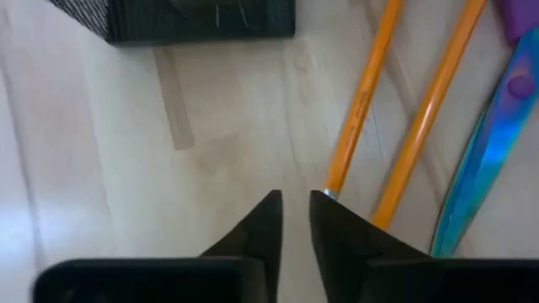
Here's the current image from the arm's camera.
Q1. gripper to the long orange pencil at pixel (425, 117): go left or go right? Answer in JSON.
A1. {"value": "right"}

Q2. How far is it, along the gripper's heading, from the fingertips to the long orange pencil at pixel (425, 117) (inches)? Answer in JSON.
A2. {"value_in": 1.2}

